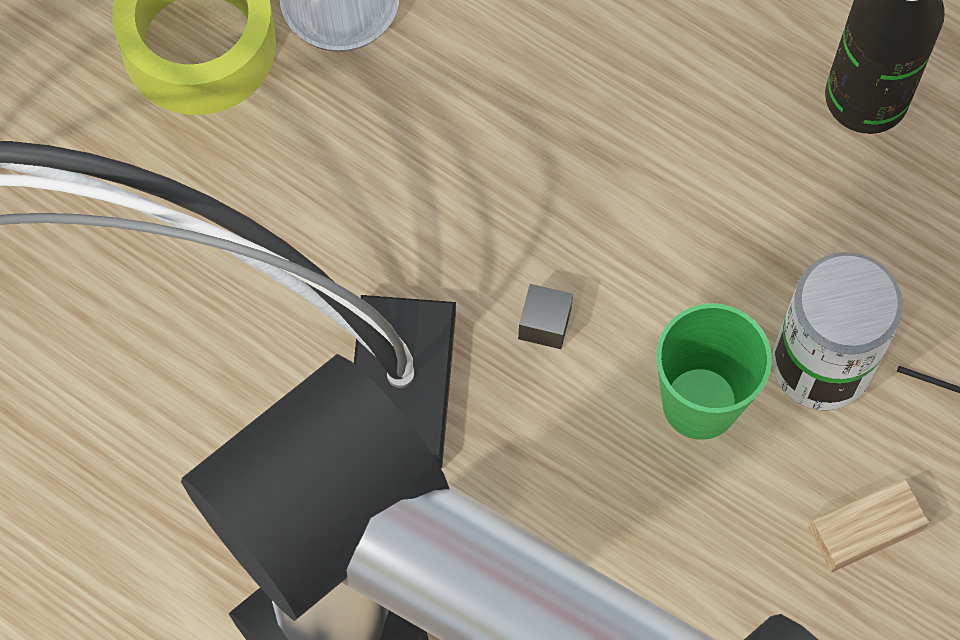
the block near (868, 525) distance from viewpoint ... 151 cm
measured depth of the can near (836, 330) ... 144 cm
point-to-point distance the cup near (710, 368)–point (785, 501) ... 10 cm
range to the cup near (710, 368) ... 156 cm
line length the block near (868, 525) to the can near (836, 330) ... 14 cm
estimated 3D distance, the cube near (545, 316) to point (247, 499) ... 55 cm
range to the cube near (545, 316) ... 155 cm
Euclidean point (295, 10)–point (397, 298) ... 23 cm
